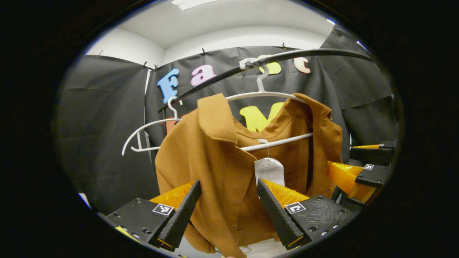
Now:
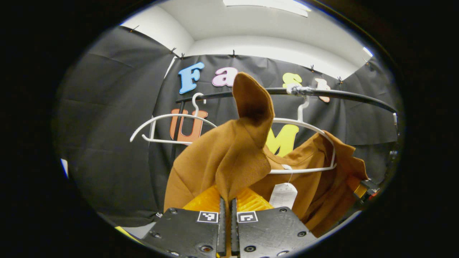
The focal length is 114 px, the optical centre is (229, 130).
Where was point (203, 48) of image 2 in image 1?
[174, 55]
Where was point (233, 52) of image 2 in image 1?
[202, 50]
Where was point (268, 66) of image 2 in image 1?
[240, 54]
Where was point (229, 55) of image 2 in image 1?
[200, 54]
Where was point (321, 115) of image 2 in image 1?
[306, 87]
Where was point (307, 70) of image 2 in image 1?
[279, 48]
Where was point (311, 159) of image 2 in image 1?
[291, 128]
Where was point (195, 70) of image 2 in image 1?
[172, 77]
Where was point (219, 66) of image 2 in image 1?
[194, 67]
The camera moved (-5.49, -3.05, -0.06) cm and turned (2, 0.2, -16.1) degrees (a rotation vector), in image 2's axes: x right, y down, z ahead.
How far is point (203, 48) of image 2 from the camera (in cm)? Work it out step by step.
In image 1: (174, 55)
Lens distortion: too large to triangulate
Depth by eye ≈ 148.7 cm
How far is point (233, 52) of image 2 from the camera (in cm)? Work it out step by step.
In image 1: (202, 50)
Lens distortion: too large to triangulate
Depth by eye ≈ 89.2 cm
